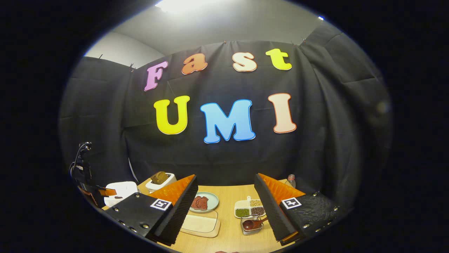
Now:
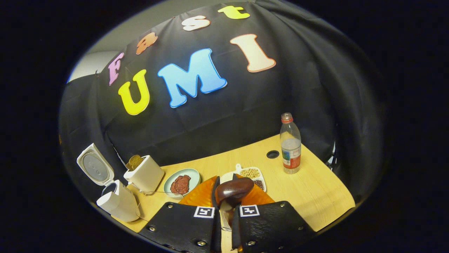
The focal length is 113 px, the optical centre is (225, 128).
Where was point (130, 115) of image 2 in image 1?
[160, 132]
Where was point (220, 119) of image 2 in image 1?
[241, 161]
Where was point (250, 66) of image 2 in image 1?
[276, 128]
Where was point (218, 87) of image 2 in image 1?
[247, 138]
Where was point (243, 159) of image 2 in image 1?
[252, 192]
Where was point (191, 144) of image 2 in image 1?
[210, 174]
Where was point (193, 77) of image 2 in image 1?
[231, 124]
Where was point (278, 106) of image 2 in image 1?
[285, 159]
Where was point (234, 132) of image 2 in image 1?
[248, 172]
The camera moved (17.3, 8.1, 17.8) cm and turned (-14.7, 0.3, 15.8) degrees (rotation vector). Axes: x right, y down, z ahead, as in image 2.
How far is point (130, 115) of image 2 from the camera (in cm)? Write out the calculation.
In image 1: (160, 132)
Lens distortion: too large to triangulate
Estimated depth ≈ 60.3 cm
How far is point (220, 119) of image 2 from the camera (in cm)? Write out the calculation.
In image 1: (241, 161)
Lens distortion: too large to triangulate
Estimated depth ≈ 60.6 cm
